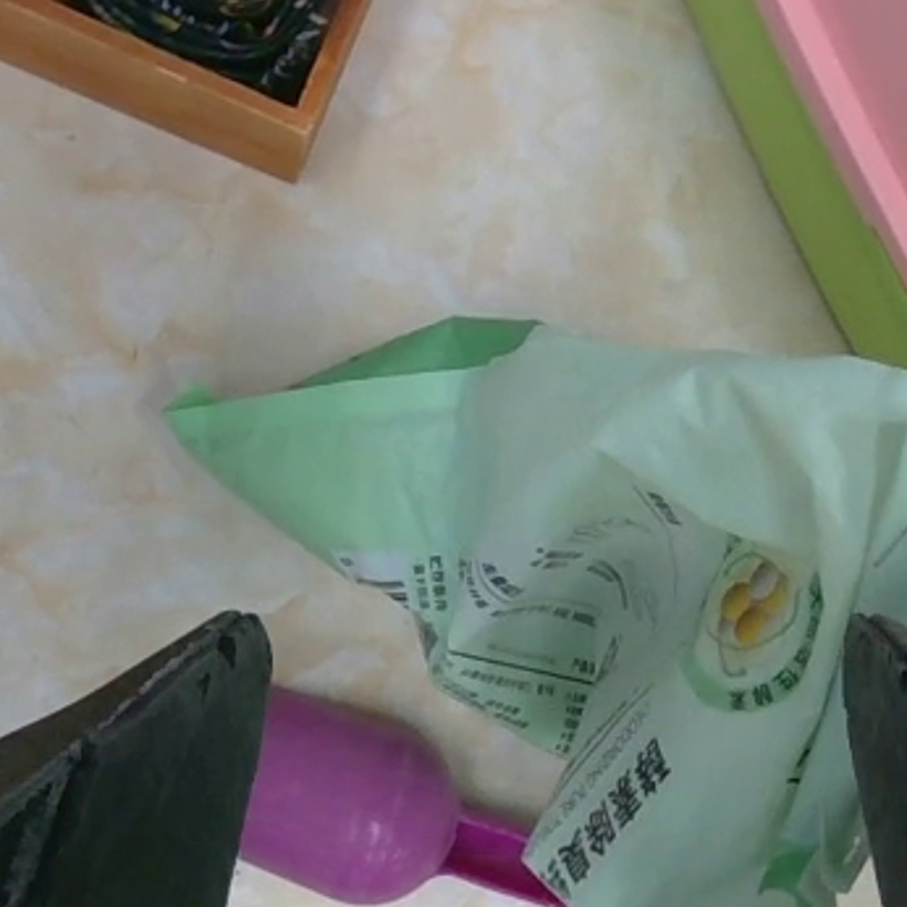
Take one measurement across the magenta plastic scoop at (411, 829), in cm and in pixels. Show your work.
True span ≈ 4.8 cm
Edge pixels: (391, 899), (435, 751)
Apparent span = sqrt((435 - 391)^2 + (899 - 751)^2) = 154 px
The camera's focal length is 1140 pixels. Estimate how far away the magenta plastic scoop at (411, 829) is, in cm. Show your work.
Distance = focal length * true span / apparent span = 1140 * 4.8 / 154 = 35.5 cm
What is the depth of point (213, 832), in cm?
12.7
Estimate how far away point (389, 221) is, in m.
0.42
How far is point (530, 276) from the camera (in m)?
0.43
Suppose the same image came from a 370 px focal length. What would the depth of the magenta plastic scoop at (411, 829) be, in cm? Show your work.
Distance = focal length * true span / apparent span = 370 * 4.8 / 154 = 11.5 cm
